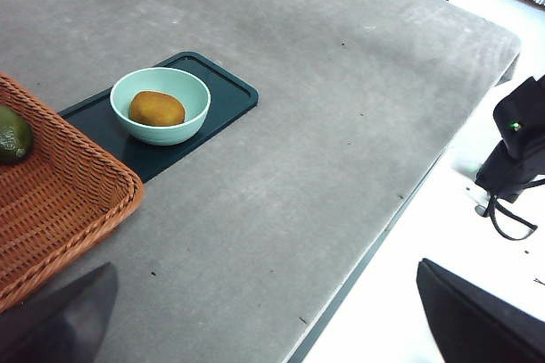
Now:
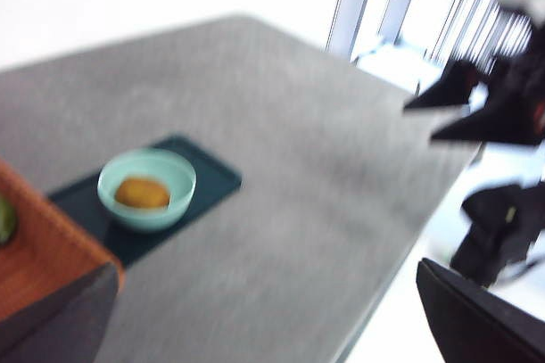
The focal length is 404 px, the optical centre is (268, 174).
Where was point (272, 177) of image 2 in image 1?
[290, 92]
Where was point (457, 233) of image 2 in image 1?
[485, 146]
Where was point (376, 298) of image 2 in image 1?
[399, 209]
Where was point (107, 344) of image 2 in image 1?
[132, 251]
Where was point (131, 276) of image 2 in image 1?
[152, 187]
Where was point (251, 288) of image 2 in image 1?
[271, 200]
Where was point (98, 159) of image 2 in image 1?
[109, 76]
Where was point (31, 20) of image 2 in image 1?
out of view
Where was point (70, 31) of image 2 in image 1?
out of view
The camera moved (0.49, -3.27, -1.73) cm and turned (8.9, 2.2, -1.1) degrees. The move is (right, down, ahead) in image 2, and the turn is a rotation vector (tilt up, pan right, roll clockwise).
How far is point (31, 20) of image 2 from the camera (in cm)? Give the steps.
Match in image 1: out of view, so can't triangulate
Estimated depth ≈ 78.0 cm
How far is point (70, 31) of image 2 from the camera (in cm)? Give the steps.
Match in image 1: out of view, so can't triangulate
Estimated depth ≈ 85.8 cm
